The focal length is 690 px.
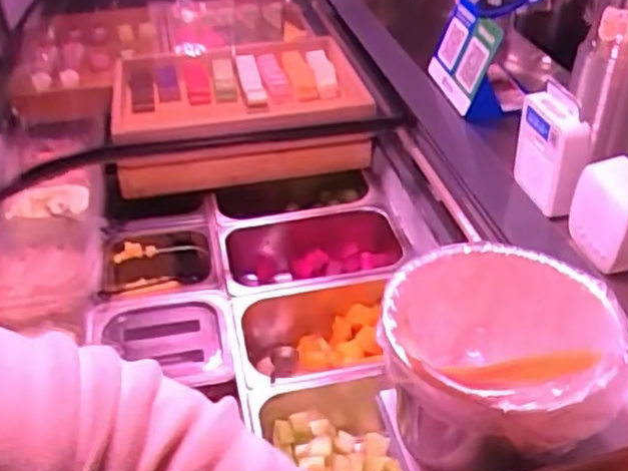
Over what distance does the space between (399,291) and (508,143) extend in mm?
459

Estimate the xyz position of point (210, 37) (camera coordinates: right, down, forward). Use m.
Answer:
(-0.209, -0.400, 1.403)

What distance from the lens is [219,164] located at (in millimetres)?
1038

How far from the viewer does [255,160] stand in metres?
1.050

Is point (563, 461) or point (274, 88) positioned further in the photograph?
point (274, 88)

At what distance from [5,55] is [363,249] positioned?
0.912m

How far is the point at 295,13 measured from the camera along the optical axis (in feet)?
4.644

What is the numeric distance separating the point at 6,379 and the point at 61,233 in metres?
0.767

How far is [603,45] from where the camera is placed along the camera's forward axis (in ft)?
2.620

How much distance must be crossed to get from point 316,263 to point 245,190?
0.605 ft

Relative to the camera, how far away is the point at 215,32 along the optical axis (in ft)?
4.509

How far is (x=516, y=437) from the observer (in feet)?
1.422

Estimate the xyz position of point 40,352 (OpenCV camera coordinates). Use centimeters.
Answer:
(-10.7, 4.6, 26.7)

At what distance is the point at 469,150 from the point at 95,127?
626 millimetres

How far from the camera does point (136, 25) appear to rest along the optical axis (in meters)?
1.342

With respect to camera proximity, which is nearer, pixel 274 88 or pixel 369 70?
pixel 369 70

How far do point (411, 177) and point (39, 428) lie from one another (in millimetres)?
822

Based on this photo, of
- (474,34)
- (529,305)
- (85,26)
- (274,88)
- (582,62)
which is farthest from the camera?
(85,26)

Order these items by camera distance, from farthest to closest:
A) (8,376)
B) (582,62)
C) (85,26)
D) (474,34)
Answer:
(85,26) > (474,34) > (582,62) > (8,376)

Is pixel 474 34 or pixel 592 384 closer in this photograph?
pixel 592 384

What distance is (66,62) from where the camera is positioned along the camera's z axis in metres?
1.345

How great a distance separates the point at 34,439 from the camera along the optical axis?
0.238 m

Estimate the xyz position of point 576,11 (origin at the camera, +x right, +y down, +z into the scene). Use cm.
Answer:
(51.3, -43.7, 136.3)
